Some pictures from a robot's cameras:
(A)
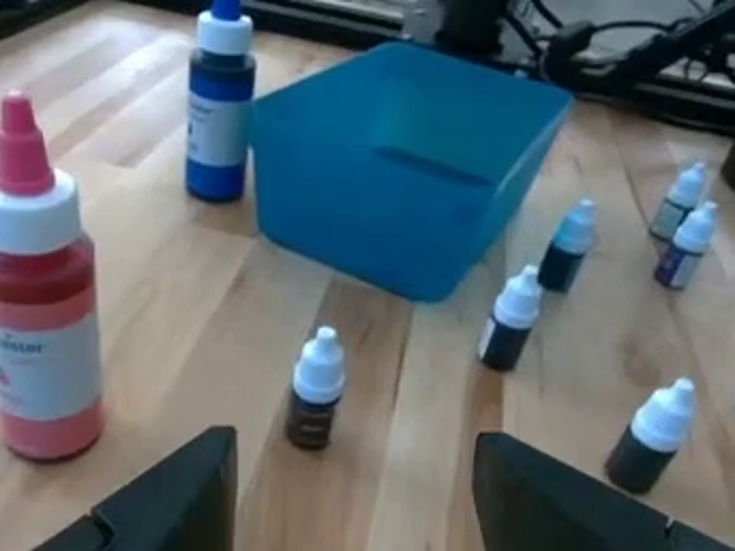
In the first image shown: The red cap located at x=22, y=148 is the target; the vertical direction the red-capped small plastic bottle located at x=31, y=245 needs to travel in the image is up.
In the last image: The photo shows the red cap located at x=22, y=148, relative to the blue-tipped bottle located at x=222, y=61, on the left.
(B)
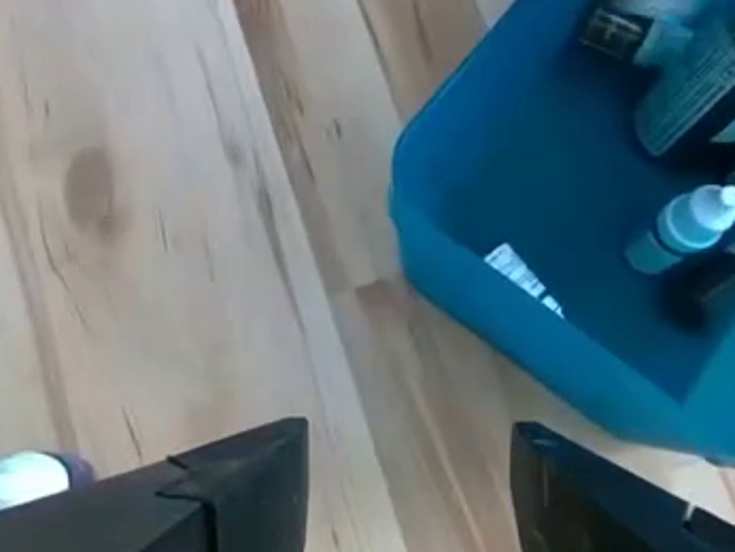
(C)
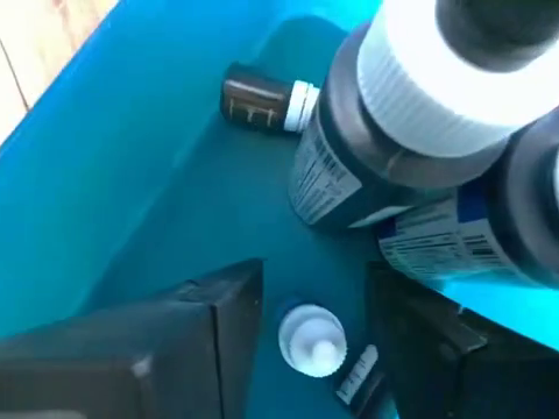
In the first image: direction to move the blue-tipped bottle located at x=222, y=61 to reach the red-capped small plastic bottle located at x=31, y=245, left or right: left
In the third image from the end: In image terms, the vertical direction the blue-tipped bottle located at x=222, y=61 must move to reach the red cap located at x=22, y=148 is down.
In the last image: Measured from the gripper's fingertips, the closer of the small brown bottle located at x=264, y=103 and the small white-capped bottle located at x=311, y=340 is the small white-capped bottle.
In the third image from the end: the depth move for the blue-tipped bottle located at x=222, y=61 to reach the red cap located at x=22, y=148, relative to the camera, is closer
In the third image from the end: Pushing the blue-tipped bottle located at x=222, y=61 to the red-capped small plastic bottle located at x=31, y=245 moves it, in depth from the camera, closer
